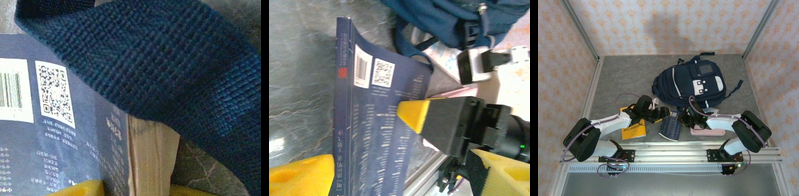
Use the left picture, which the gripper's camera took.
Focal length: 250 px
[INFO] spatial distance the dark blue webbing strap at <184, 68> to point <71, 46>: 3.0 centimetres
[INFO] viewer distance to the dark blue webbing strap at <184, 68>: 6.0 centimetres
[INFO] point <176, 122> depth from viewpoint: 6.8 centimetres
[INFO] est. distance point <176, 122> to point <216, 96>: 1.3 centimetres
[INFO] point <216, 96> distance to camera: 6.2 centimetres
